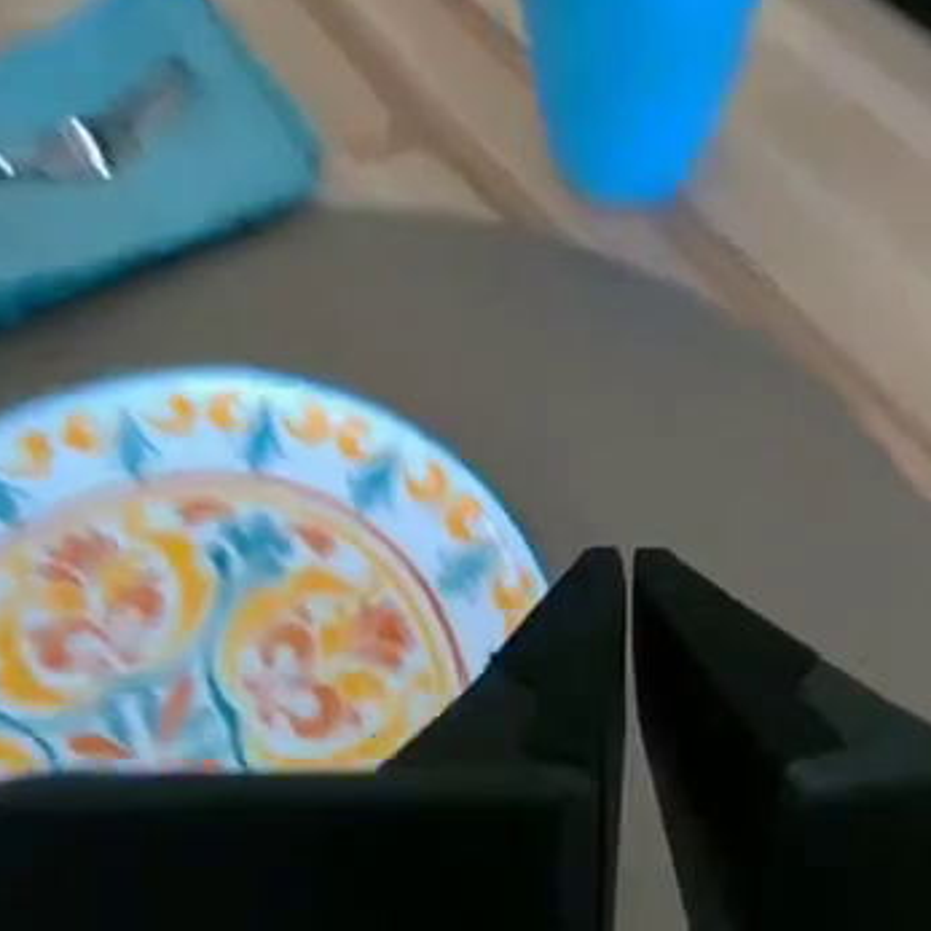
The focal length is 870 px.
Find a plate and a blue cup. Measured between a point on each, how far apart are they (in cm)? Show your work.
Plate: at (199, 578), depth ~ 22.1 cm
Blue cup: at (639, 28), depth ~ 23.7 cm
Offset in the image plane ~ 18.8 cm
Depth offset = 23.7 - 22.1 = 1.6 cm
Total distance = sqrt(offset in the image plane**2 + depth offset**2) = sqrt(18.8**2 + 1.6**2) = 18.9 cm
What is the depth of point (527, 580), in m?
0.214
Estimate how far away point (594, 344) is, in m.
0.270
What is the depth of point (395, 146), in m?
0.318
